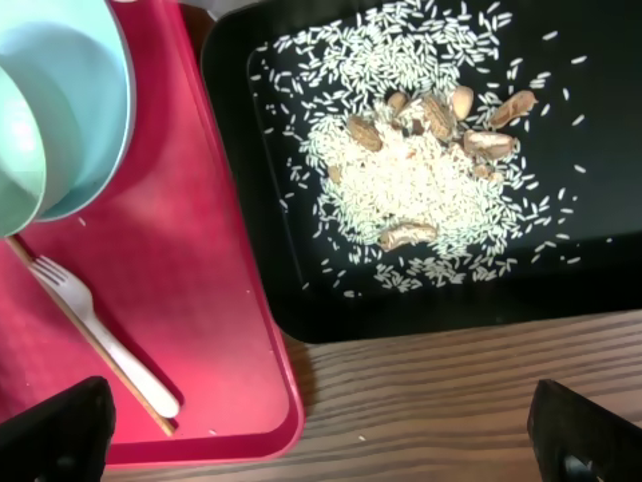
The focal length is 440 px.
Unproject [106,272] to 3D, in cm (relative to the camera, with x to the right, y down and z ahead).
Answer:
(-16.1, 2.4, 32.4)

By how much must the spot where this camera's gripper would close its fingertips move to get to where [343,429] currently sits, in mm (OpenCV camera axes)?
(17, 108, 233)

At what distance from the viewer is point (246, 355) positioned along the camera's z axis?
0.32 metres

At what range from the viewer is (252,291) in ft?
0.99

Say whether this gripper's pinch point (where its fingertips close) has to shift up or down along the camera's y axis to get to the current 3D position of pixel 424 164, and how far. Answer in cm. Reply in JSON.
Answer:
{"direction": "up", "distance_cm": 7.8}

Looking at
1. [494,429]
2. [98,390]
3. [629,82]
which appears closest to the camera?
[98,390]

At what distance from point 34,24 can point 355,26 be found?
0.669ft

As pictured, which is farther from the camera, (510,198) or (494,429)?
(494,429)

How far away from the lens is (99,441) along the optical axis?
9.0cm

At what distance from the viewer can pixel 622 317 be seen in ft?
0.85

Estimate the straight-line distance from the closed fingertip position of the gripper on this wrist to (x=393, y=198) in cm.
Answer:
17.7

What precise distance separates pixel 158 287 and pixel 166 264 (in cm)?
2.1

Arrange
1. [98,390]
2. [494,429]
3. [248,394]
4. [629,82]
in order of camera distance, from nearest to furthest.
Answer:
[98,390] < [629,82] < [494,429] < [248,394]

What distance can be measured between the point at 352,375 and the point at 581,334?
0.15m

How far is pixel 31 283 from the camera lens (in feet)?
1.13

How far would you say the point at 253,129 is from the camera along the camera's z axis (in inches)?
10.30

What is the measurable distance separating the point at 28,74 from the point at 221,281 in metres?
0.17

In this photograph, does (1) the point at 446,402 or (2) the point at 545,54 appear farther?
(1) the point at 446,402

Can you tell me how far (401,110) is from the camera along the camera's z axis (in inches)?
9.31

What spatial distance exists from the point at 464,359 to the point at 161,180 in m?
0.24

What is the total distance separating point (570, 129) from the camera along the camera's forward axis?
23.1 cm

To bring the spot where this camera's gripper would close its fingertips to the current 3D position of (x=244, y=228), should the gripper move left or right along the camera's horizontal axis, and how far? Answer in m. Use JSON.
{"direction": "left", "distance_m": 0.044}

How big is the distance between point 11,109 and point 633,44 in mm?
377

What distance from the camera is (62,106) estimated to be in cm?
26.9

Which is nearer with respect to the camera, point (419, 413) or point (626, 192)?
point (626, 192)

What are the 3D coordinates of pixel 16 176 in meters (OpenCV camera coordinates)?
(-0.219, -0.047, 0.310)

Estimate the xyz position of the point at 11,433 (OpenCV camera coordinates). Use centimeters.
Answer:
(-4.8, 3.0, 6.7)
